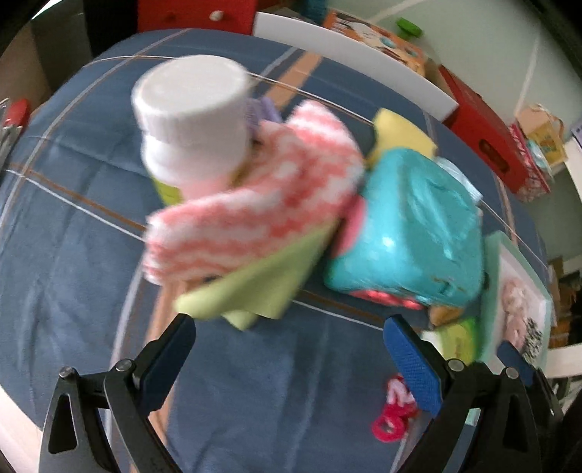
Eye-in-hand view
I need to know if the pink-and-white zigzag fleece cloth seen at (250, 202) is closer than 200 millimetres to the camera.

Yep

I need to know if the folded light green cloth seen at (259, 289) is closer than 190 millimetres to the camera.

Yep

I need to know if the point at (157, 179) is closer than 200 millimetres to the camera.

Yep

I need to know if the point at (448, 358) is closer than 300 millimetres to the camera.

Yep

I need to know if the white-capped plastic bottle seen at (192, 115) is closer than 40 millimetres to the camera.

Nope

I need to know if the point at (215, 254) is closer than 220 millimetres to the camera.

Yep

